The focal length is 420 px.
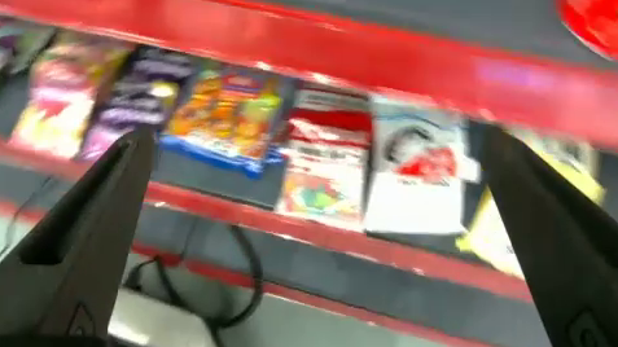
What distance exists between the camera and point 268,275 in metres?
0.974

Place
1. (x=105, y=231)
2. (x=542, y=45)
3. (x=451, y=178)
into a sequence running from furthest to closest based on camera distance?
1. (x=451, y=178)
2. (x=542, y=45)
3. (x=105, y=231)

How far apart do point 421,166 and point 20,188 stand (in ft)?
3.156

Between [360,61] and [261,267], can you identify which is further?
[261,267]

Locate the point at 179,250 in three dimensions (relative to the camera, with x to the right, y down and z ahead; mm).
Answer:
(-302, 181, 983)

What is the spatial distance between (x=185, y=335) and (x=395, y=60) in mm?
787

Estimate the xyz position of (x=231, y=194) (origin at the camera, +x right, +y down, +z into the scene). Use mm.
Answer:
(-115, 32, 626)

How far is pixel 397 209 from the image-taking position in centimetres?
60.8

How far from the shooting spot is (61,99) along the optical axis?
0.651 meters

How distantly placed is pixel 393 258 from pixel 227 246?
1.559ft

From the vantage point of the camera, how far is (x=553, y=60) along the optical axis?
22.6cm

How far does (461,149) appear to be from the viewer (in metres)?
0.617

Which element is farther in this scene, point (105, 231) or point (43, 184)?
point (43, 184)

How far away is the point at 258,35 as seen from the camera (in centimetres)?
24.2

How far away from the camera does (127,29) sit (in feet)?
0.844

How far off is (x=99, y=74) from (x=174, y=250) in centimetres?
47.0

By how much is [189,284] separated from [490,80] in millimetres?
920

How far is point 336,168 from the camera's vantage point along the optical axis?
2.010 ft

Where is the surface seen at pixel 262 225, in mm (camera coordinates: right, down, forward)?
(-70, 79, 640)

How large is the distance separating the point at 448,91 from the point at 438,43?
0.095ft

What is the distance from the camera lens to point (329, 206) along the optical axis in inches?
24.05

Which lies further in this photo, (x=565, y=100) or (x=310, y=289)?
(x=310, y=289)

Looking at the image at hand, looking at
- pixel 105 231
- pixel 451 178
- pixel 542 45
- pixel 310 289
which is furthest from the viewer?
pixel 310 289
